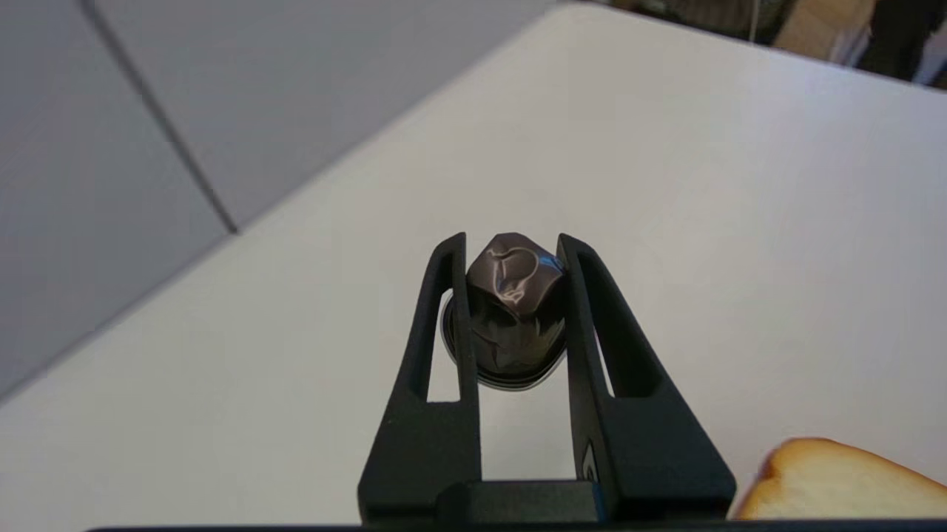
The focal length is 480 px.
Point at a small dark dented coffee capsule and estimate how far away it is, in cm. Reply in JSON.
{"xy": [514, 274], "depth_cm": 10.7}
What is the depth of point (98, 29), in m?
0.207
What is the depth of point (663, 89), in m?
0.387
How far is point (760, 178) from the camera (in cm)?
31.2
